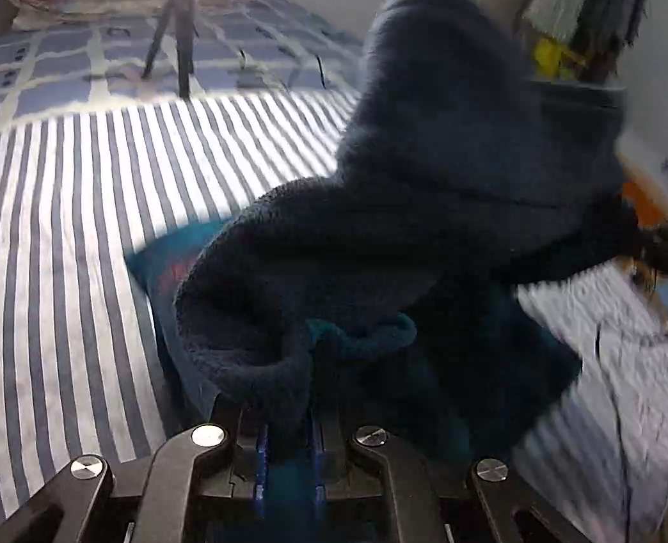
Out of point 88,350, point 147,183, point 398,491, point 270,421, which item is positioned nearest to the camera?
point 398,491

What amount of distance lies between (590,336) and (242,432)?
17.81 inches

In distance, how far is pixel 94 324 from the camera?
23.4cm

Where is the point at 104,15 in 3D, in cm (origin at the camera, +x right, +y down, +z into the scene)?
(-55.3, -65.0, 69.8)

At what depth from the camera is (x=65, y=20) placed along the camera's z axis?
0.651 meters

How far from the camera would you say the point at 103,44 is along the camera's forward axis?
587 millimetres

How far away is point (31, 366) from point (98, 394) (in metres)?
0.054

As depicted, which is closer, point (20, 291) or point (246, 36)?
point (20, 291)

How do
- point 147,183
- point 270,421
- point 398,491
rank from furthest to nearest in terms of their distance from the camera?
point 147,183 → point 270,421 → point 398,491

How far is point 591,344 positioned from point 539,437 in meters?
0.168

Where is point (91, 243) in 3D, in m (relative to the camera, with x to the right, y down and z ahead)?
(-0.199, -0.022, 0.277)

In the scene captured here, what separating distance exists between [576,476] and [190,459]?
0.351m

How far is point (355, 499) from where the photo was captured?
0.065 metres

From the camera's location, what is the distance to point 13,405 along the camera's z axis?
17.5cm

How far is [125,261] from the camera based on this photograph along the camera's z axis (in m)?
0.274

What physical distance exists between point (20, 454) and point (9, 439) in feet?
0.042

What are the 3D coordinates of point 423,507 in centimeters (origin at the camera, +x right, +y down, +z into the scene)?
(1.7, 4.0, 5.8)

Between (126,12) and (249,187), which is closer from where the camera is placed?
(249,187)

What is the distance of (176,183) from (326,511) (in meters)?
0.355

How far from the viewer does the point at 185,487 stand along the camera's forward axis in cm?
5.9

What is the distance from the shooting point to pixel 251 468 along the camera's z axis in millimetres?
71

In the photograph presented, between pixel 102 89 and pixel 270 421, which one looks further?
pixel 102 89

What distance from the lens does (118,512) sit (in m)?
0.057
